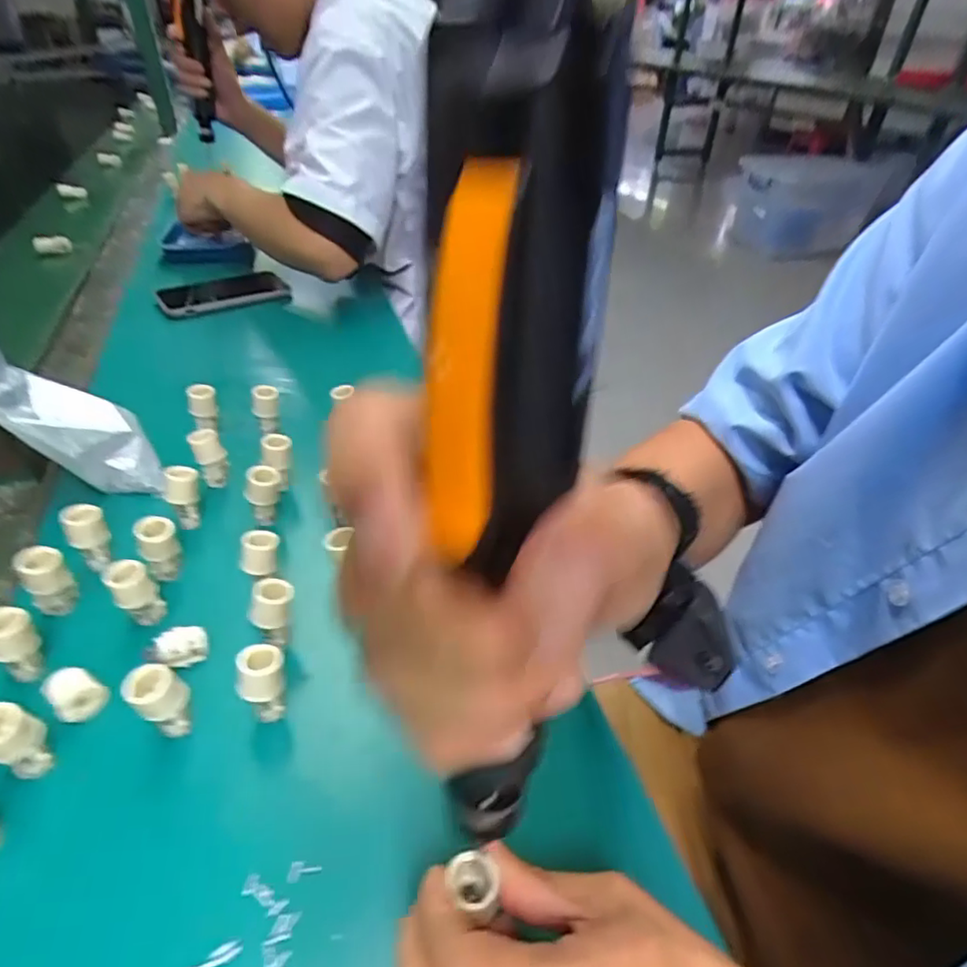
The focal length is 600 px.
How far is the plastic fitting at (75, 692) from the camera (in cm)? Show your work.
Edge pixels: (42, 692), (109, 693)
Actual size ≈ 3.3 cm
Size in pixels = √((109 - 42)² + (693 - 692)²) = 67 px
Depth = focal length · actual size / size in pixels = 600 · 3.3 / 67 = 29.6 cm
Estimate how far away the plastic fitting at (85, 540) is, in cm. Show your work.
Edge pixels: (76, 503), (100, 572)
Actual size ≈ 4.5 cm
Size in pixels = √((100 - 76)² + (572 - 503)²) = 73 px
Depth = focal length · actual size / size in pixels = 600 · 4.5 / 73 = 37.0 cm
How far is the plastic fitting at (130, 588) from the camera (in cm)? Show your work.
Edge pixels: (115, 561), (155, 624)
Actual size ≈ 4.2 cm
Size in pixels = √((155 - 115)² + (624 - 561)²) = 75 px
Depth = focal length · actual size / size in pixels = 600 · 4.2 / 75 = 33.6 cm
